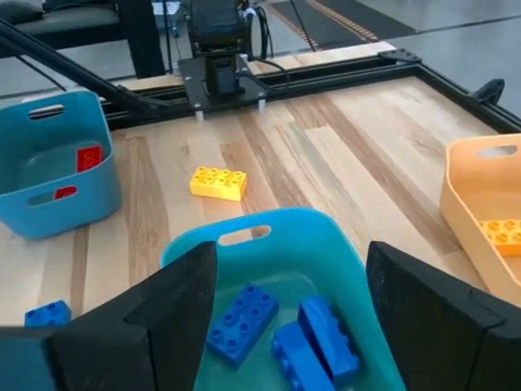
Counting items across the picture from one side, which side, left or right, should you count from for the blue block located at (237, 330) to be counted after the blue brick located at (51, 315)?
Left.

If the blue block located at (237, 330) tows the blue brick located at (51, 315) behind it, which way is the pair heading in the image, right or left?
Right.

